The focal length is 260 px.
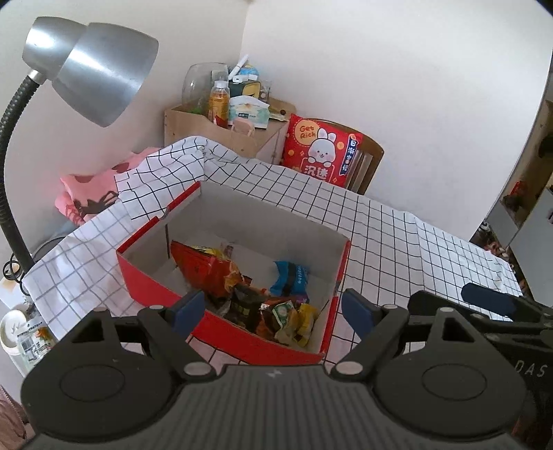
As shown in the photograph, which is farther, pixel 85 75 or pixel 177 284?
pixel 177 284

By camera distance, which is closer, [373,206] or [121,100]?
[121,100]

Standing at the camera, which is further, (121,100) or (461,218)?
(461,218)

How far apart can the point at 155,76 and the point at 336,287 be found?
759mm

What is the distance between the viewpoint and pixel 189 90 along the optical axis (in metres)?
0.694

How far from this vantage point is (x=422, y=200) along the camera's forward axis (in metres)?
1.268

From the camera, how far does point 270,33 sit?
985mm

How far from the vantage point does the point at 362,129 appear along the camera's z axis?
3.807 ft

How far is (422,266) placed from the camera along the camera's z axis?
1.769ft

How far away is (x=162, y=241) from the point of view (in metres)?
0.381

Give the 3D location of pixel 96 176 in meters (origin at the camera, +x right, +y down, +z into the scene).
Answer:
(-0.456, -0.140, 0.543)

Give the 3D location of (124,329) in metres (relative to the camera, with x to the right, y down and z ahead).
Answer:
(-0.058, 0.038, 0.083)

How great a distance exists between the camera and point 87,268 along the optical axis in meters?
0.343

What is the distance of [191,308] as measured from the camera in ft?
0.379

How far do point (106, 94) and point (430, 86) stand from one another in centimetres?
128.0

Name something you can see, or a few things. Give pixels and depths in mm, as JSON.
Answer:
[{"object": "snack packets", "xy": [242, 287], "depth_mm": 335}, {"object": "red box", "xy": [166, 291], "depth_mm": 269}]

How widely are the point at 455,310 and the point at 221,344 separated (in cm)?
29.0

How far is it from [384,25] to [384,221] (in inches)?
37.11
